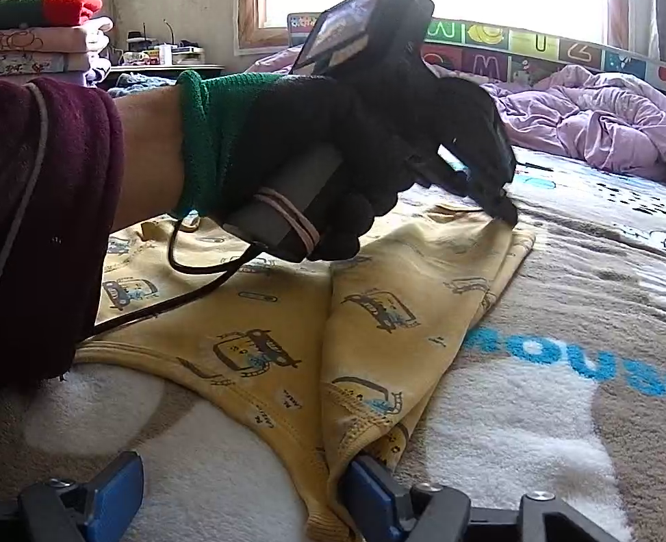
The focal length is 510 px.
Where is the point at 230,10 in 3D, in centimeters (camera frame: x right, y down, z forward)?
(-39.6, -115.2, 200.4)

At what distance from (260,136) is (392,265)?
102 millimetres

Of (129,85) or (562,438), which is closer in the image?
(562,438)

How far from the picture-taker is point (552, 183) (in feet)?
2.564

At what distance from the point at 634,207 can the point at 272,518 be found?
783 mm

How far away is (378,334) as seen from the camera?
0.715 feet

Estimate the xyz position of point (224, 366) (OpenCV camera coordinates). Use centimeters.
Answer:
(-4.4, 3.9, 20.1)

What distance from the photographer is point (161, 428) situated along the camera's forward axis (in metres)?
0.166

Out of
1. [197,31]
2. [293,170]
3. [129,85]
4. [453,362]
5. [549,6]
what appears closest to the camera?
[453,362]

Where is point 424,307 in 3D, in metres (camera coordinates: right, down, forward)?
(0.045, 0.017, 0.247)

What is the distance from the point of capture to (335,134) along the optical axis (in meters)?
0.254

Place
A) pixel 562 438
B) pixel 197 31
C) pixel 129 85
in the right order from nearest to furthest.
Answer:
pixel 562 438
pixel 129 85
pixel 197 31

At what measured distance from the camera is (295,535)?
0.130 m

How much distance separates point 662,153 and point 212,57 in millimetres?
1787

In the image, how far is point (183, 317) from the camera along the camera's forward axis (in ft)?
0.772

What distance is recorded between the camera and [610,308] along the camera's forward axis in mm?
292

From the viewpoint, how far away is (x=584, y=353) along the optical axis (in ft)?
0.767

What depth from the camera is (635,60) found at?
4.832 feet

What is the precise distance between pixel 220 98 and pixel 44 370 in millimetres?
150

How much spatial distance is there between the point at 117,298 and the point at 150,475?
0.131 m

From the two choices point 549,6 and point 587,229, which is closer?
point 587,229

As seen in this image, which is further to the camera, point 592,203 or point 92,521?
point 592,203

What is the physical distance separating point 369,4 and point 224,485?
0.255m
